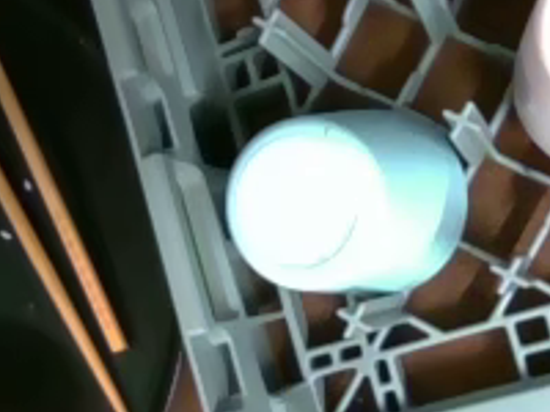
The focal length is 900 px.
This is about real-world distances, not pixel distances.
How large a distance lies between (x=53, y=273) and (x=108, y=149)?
0.066m

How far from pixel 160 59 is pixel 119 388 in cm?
16.7

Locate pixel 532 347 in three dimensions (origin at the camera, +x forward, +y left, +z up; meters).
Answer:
(0.356, -0.103, -0.057)

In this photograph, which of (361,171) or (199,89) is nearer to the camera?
(361,171)

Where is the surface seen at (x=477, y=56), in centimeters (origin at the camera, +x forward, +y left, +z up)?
(37.8, -8.5, 6.2)

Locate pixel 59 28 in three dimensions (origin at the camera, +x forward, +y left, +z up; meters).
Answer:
(0.443, 0.105, 0.086)

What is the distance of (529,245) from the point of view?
366 millimetres

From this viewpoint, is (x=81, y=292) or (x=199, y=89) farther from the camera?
(x=81, y=292)

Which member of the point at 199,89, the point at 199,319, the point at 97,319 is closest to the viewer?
the point at 199,319

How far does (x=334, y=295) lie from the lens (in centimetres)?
38.8

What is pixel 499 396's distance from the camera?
347mm

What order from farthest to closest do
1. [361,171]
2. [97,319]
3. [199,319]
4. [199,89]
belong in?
[97,319] → [199,89] → [199,319] → [361,171]

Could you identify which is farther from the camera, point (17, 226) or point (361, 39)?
point (17, 226)

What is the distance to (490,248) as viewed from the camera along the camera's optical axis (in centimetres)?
37.6

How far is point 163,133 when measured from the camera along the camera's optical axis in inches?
13.19

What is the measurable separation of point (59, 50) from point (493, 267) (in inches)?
9.18

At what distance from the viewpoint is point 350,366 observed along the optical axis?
0.377 metres

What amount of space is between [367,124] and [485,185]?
96 mm

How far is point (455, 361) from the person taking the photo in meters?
0.375

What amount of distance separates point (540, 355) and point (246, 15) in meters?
0.196

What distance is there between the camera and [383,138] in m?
0.300

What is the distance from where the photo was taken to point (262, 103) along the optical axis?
0.402 m

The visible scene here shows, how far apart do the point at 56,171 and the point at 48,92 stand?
0.130 ft
